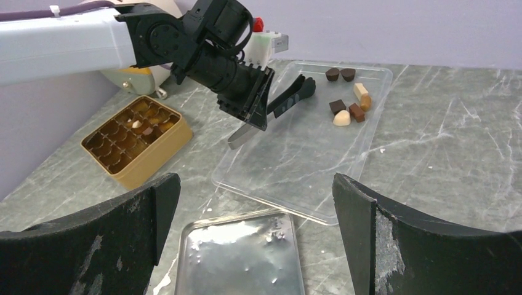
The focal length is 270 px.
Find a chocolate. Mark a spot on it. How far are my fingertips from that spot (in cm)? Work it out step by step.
Where the fingertips would meet: pixel (255, 179), depth ≈ 14.9 cm
Chocolate: pixel (356, 112), depth ≈ 50.5 cm
Ahead = object depth - fingertip depth = 50.5 - 14.9 = 35.6 cm
Right of the fingertips ≈ 17.7 cm
Down from the fingertips ≈ -8.3 cm
Distance = √(ahead² + right² + down²) = √(35.6² + 17.7² + (-8.3)²) = 40.6 cm
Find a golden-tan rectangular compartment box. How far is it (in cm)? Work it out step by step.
Pixel: (138, 139)
Edge pixels: (104, 169), (170, 108)
Size in pixels = √((170 - 104)² + (169 - 108)²) = 90 px
Actual size ≈ 18.1 cm
Distance = focal length · actual size / size in pixels = 270 · 18.1 / 90 = 54.3 cm
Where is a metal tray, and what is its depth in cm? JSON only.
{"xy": [238, 249], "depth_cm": 40.6}
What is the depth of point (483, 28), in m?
0.48
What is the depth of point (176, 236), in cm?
44.4
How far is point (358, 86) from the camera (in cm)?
54.7
